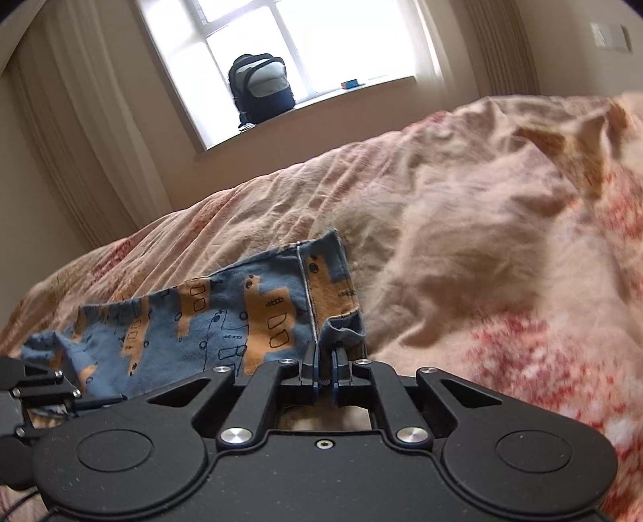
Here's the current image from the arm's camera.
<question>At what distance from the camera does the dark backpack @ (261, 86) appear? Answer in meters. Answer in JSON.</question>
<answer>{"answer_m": 1.418}</answer>
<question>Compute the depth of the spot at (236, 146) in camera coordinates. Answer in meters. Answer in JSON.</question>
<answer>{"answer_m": 1.573}</answer>
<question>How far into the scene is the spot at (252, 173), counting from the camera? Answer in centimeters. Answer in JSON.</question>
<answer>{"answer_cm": 166.7}</answer>
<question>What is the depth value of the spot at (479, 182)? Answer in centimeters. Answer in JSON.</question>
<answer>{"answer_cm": 23.6}</answer>
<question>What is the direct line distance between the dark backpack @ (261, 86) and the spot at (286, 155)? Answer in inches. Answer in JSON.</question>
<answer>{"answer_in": 17.4}</answer>
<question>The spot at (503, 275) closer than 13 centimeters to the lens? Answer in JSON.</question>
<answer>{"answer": false}</answer>
